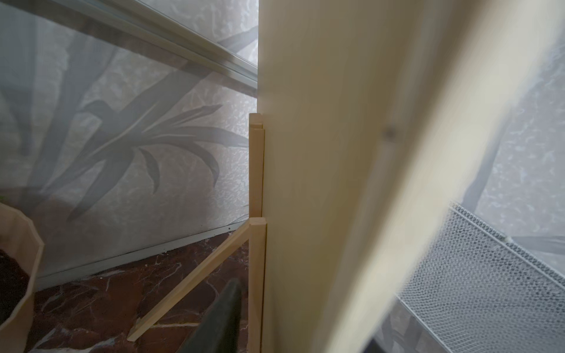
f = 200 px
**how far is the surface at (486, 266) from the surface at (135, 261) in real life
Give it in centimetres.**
About 66.3 cm

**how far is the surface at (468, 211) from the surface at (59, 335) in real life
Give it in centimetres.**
About 66.7 cm

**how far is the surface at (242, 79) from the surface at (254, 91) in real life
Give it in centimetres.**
About 8.2 cm

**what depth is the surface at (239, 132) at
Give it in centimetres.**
About 42.7 cm

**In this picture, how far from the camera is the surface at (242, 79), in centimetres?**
About 30.7 cm

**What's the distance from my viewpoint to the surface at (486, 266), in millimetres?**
About 364 mm

